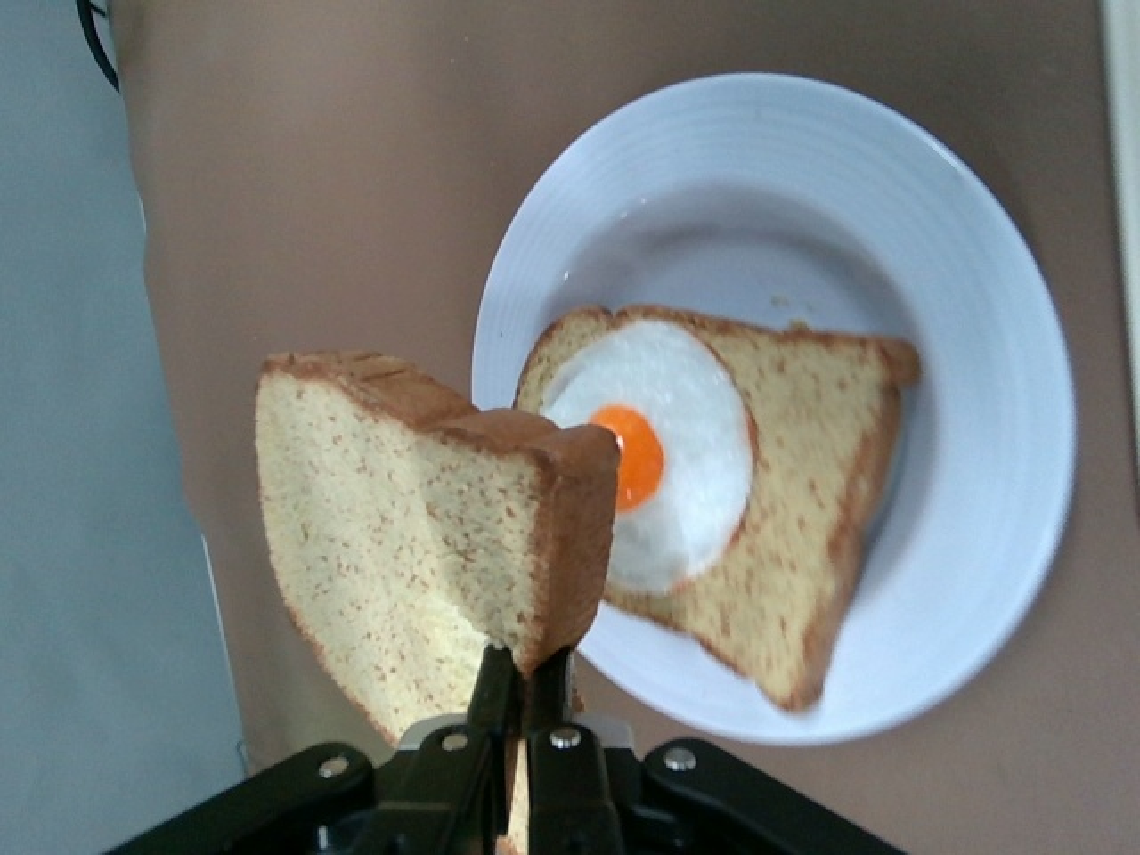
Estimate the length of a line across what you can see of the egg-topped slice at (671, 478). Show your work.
True size ≈ 8.8 cm
Edge pixels: (611, 332), (708, 568)
Size in pixels = √((708 − 611)² + (568 − 332)²) = 255 px
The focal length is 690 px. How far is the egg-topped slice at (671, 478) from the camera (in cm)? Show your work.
Depth = focal length × true size / size in pixels = 690 × 8.8 / 255 = 23.8 cm
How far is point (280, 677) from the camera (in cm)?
57.8
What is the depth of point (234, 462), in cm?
58.4
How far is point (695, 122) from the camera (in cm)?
22.1
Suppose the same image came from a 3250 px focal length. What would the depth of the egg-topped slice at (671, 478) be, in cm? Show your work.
Depth = focal length × true size / size in pixels = 3250 × 8.8 / 255 = 112.2 cm
